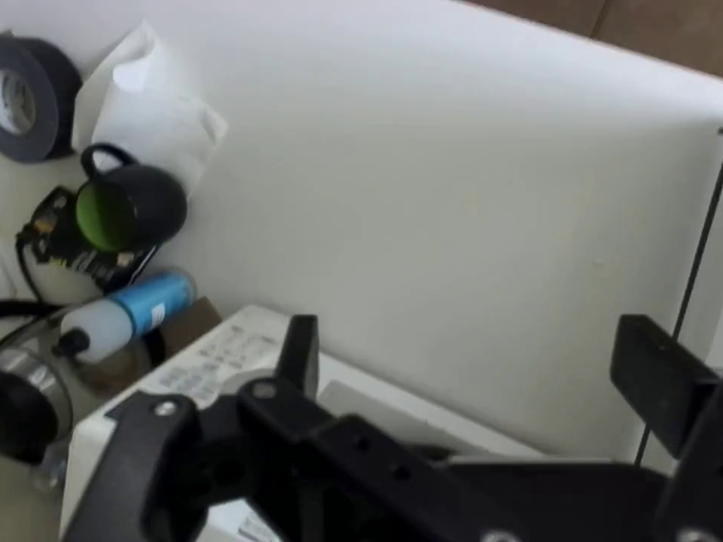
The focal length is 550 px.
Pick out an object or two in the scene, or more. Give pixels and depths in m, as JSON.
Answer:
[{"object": "bottle", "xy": [156, 302], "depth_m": 0.687}]

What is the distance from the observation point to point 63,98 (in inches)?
26.51

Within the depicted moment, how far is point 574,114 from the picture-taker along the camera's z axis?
54.6 cm

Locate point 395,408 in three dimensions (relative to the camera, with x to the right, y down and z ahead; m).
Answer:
(0.040, 0.161, 0.644)

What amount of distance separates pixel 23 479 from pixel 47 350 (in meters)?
0.303

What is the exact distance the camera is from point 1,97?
2.339 ft

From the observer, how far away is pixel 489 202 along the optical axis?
600 millimetres

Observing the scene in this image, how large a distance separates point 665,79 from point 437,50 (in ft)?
0.710

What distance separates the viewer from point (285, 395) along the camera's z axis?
114mm

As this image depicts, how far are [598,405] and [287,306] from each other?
395 mm

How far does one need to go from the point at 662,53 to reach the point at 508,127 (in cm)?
77.1

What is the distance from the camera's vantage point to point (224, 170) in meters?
0.690

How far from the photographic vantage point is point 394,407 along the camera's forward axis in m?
0.645

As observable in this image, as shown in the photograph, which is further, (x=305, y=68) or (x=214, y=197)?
(x=214, y=197)

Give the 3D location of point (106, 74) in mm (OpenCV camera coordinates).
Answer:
(-305, -235, 661)

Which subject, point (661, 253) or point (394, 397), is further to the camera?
point (394, 397)

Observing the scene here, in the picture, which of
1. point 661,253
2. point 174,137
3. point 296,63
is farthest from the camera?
point 174,137

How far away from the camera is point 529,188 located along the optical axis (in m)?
0.583
